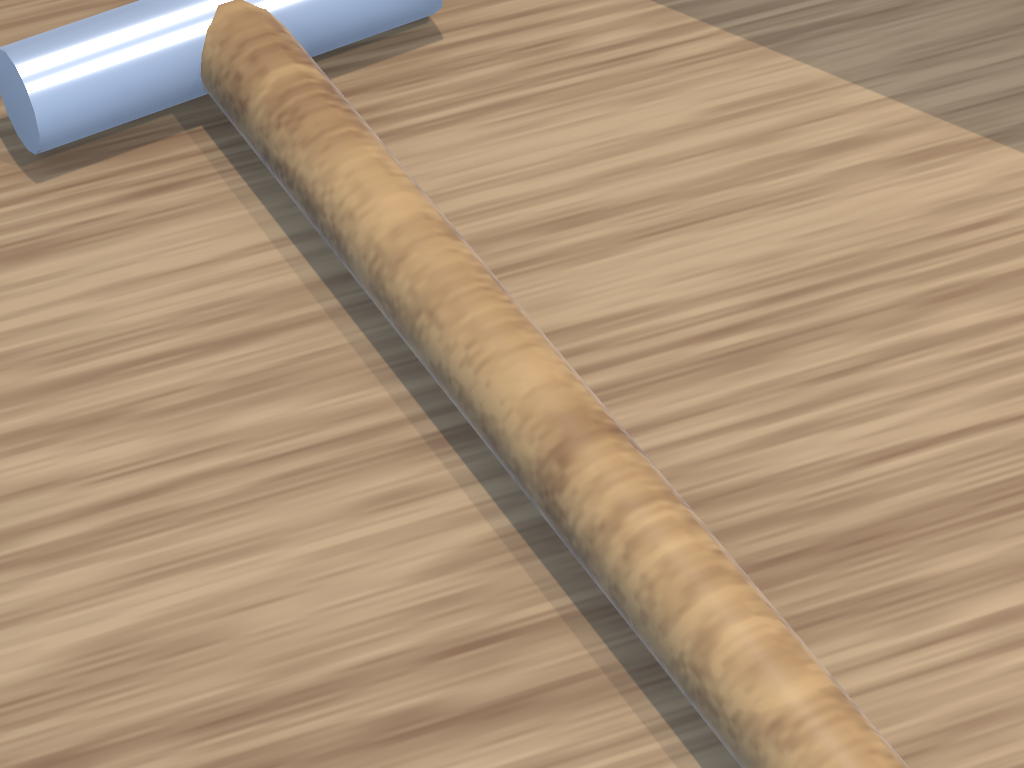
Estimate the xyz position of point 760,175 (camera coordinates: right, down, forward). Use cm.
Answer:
(6.0, -5.0, 71.2)

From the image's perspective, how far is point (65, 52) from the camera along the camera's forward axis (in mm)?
705

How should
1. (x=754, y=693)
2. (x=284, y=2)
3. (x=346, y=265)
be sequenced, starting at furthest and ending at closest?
(x=284, y=2)
(x=346, y=265)
(x=754, y=693)

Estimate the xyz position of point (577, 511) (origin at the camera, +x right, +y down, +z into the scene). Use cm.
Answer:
(1.3, 2.6, 60.7)

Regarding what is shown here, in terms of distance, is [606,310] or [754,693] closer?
[754,693]

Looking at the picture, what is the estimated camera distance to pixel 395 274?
2.153 feet

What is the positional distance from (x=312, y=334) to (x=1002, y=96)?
18.7cm

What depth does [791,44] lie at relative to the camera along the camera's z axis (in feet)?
2.454

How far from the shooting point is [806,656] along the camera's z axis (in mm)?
576

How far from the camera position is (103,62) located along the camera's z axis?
0.706m

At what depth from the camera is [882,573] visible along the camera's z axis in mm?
622

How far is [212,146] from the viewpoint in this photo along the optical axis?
720 millimetres

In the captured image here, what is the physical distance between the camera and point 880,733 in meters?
0.568

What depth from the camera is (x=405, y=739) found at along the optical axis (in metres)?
0.591

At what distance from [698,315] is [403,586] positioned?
10.5cm

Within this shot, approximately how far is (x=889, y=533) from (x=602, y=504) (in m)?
0.068

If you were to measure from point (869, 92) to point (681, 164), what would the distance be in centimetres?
5.5

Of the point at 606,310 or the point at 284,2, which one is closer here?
the point at 606,310

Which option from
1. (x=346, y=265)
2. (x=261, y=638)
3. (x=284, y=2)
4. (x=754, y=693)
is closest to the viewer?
(x=754, y=693)

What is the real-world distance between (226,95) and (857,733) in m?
0.241

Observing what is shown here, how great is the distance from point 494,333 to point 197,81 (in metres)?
0.127

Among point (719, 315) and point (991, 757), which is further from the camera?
point (719, 315)

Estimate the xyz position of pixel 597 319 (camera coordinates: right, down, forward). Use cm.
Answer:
(2.0, -1.5, 67.7)
